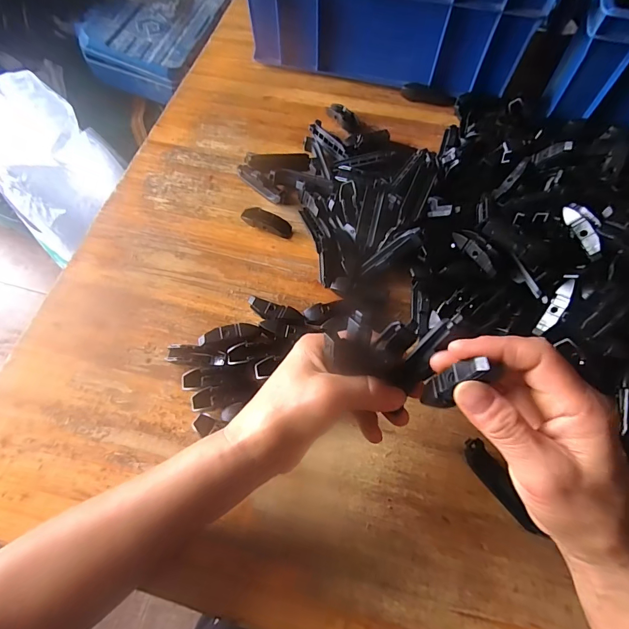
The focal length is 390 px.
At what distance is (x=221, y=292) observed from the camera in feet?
1.197

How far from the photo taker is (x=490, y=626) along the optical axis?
0.843ft

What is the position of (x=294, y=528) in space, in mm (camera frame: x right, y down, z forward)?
(-15, 154, 281)

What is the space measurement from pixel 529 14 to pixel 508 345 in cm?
38.9

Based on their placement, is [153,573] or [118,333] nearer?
[153,573]

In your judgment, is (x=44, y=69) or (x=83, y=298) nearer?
(x=83, y=298)

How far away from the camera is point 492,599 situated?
0.264 m

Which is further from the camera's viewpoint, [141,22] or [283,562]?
[141,22]

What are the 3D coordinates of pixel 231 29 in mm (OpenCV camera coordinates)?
(-126, -427, 569)

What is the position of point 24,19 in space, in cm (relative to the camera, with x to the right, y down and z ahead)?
(-75.3, -76.5, 97.0)

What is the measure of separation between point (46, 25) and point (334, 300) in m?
1.245

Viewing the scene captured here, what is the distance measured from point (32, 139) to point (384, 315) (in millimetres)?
572

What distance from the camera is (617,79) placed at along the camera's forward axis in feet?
1.298

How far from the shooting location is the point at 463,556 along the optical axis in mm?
273

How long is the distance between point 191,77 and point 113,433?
0.454 metres

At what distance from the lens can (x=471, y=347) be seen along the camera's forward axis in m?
0.207

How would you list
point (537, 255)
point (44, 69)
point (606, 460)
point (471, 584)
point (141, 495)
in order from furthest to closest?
point (44, 69)
point (537, 255)
point (471, 584)
point (141, 495)
point (606, 460)

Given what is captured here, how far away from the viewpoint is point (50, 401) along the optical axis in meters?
0.320

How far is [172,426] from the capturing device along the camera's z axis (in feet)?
1.019

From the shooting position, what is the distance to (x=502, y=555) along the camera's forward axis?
0.274m

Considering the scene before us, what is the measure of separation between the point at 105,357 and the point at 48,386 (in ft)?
0.164

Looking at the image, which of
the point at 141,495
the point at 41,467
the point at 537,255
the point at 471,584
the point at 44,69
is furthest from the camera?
the point at 44,69

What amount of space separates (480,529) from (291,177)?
35.6 centimetres
